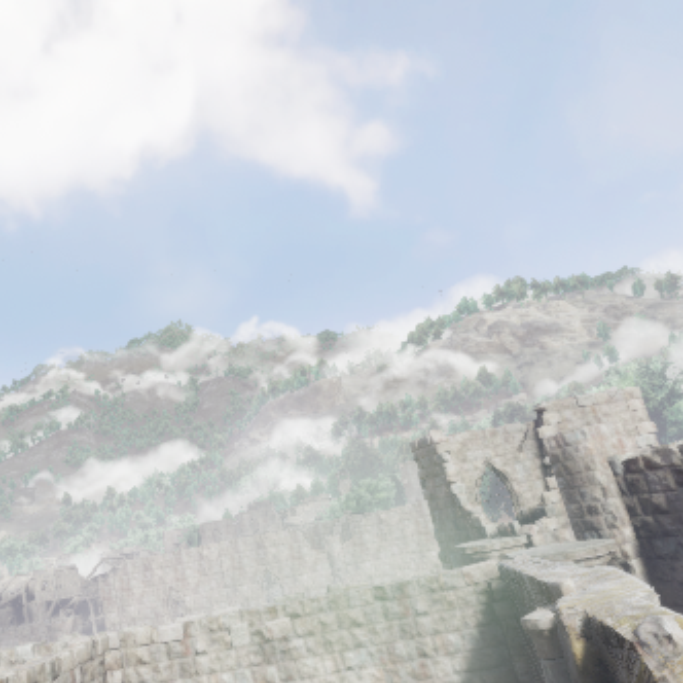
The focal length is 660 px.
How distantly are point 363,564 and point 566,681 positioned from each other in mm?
43270

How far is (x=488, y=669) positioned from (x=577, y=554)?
10.1 feet

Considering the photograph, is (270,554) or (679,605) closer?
(679,605)

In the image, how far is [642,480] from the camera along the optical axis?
1588cm

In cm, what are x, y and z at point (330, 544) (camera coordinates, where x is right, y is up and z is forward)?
(-135, -1615, 5157)

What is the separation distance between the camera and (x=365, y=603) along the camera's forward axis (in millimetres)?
14608

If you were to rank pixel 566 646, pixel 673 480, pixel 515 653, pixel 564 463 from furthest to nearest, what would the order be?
pixel 564 463, pixel 673 480, pixel 515 653, pixel 566 646

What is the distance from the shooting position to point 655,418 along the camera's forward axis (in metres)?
63.0

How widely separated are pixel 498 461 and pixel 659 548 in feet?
44.0

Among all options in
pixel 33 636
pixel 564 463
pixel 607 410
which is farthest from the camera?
pixel 33 636

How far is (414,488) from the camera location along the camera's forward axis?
81.8 metres

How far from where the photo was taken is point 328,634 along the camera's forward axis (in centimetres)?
1443

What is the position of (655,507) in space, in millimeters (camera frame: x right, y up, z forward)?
(6600, -3716, 15661)

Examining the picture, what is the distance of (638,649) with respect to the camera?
8325 millimetres

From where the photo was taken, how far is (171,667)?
1431 cm

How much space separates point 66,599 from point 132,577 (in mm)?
21650

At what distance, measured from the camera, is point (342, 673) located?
14.2 m

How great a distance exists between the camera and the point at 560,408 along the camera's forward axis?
24.1m

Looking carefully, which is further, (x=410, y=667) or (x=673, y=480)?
(x=673, y=480)

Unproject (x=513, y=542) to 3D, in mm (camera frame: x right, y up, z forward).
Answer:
(5183, -6518, 22006)

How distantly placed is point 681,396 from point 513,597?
2060 inches

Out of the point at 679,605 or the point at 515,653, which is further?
the point at 679,605

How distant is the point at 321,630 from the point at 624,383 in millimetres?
55389
